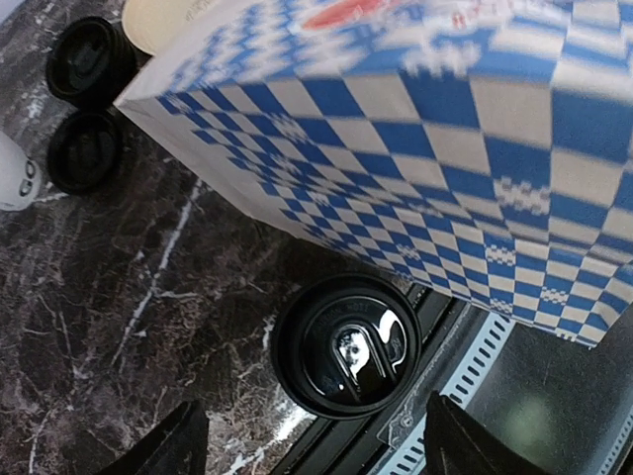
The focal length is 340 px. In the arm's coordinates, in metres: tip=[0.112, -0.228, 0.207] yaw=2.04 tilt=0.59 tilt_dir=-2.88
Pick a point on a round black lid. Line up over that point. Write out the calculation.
Round black lid: pixel (345, 346)
Spot straight below the gripper: (295, 365)
Gap right in the image ≈ 0.027 m
Gap up in the image ≈ 0.009 m
Image right, in the arm's axes = (cos(yaw), sin(yaw)) = (cos(2.04), sin(2.04)) = (-0.452, 0.892)
Image up, in the arm's axes = (-sin(yaw), cos(yaw)) = (-0.892, -0.452)
Move = gap right × image right + gap up × image up = 0.027 × (-0.452, 0.892) + 0.009 × (-0.892, -0.452) = (-0.020, 0.020) m
New position = tip + move = (0.112, -0.228) + (-0.020, 0.020) = (0.092, -0.208) m
Distance to move = √((-0.020)² + 0.020²) = 0.028 m
Already lined up (within 0.02 m)? 0.028 ≥ 0.02, so no
